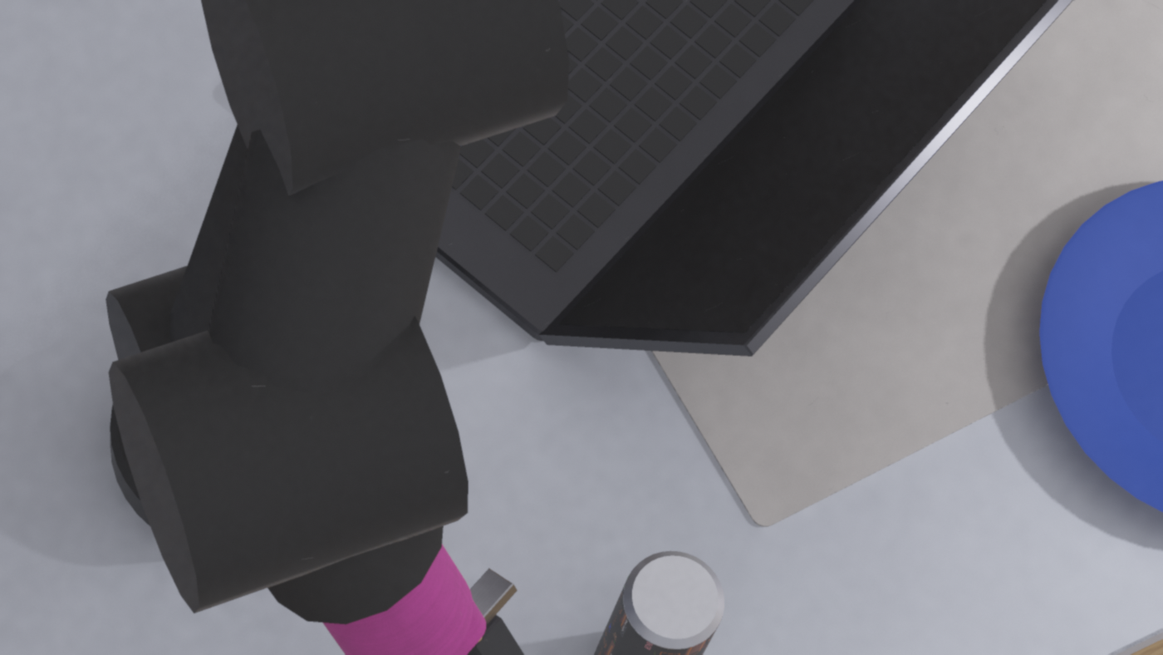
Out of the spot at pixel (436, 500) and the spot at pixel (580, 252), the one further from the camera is the spot at pixel (580, 252).
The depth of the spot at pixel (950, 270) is 1.98 m.
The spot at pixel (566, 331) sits 1.90 m from the camera.
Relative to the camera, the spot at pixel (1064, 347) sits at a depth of 1.95 m.
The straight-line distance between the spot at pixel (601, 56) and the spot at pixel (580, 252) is 0.13 m.
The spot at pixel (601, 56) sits 1.99 m from the camera.
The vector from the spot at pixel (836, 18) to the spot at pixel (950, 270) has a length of 0.17 m.
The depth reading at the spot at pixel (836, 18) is 2.02 m.
